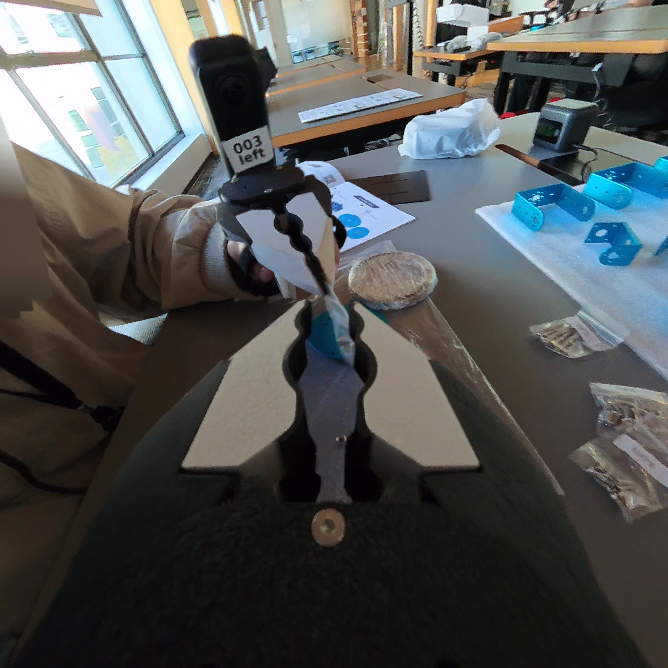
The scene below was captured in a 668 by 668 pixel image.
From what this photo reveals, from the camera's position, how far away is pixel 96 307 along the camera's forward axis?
347 millimetres

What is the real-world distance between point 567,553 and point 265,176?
277 millimetres

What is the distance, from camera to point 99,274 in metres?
0.36

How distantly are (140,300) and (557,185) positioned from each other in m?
0.57

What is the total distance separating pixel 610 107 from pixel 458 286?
1670mm

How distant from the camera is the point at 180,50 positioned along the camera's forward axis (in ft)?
11.32

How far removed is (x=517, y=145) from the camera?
53.3 centimetres

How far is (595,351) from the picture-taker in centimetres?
21.9

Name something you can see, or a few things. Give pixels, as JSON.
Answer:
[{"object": "clear plastic bag", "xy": [338, 325]}]

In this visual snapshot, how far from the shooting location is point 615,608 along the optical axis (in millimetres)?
131

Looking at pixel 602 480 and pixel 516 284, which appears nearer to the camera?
pixel 602 480

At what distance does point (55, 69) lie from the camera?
7.086 ft

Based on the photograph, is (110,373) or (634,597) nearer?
(634,597)

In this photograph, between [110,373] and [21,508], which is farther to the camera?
[110,373]

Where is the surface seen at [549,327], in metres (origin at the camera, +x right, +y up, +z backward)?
(0.185, 0.006, -0.240)

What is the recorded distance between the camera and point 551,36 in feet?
4.63

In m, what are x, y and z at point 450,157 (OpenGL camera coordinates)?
(0.227, 0.344, -0.547)

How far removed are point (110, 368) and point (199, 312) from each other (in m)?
0.11
